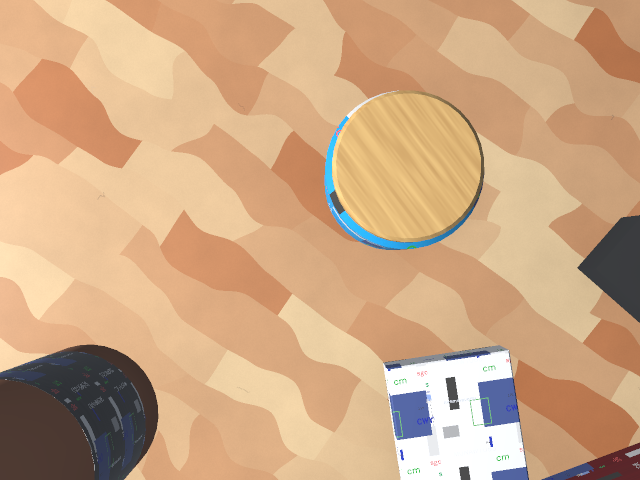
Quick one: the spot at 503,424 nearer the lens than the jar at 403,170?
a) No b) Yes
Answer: a) No
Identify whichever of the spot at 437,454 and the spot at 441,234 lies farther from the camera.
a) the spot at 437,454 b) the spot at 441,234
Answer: a) the spot at 437,454
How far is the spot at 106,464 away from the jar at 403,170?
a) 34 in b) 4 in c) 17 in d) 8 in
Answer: d) 8 in
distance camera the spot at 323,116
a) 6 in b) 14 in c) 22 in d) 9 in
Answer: c) 22 in
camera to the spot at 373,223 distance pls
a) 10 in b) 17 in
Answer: b) 17 in
